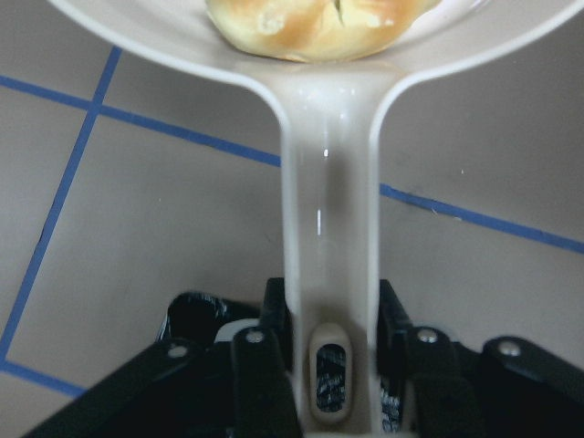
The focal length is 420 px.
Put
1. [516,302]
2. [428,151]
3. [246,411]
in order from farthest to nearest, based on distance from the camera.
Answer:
[428,151]
[516,302]
[246,411]

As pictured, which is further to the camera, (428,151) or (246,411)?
(428,151)

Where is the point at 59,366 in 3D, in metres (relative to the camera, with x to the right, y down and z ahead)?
(-0.204, 0.128, 0.363)

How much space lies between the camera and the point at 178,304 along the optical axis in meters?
0.34

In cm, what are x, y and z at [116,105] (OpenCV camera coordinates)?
(-17.2, -10.8, 40.3)

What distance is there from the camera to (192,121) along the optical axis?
1.304ft

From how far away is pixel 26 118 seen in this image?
0.40m

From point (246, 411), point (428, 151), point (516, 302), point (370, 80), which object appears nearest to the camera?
point (246, 411)

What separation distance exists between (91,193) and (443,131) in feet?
1.09

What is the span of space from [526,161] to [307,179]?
1.069 feet

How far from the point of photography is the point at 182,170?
391mm

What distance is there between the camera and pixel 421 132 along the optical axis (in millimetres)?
398

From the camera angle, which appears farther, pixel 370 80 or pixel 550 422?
pixel 370 80

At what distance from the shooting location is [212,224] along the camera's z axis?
37.9 centimetres

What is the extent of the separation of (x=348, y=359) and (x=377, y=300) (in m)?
0.02

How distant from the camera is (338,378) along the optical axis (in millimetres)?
139

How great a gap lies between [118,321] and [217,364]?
29.8 centimetres

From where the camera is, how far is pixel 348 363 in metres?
0.14

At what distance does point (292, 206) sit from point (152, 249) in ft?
0.88

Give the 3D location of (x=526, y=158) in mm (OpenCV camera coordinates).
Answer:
(212, -55, 387)

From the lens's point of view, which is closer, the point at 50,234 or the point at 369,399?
the point at 369,399

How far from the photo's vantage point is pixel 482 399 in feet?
0.34

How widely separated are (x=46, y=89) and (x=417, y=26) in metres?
0.38
